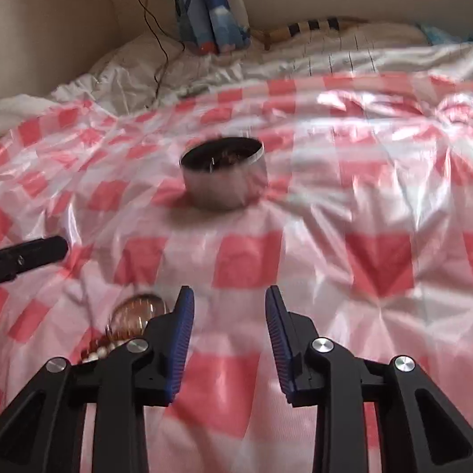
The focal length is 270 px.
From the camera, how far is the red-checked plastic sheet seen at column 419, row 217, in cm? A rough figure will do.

19 cm, roughly.

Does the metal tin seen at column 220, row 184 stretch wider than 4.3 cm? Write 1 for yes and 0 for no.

1

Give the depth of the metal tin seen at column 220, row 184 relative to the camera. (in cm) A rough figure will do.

The metal tin seen at column 220, row 184 sits about 27 cm away.

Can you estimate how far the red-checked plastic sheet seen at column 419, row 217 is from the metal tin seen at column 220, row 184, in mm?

Just about 194 mm.

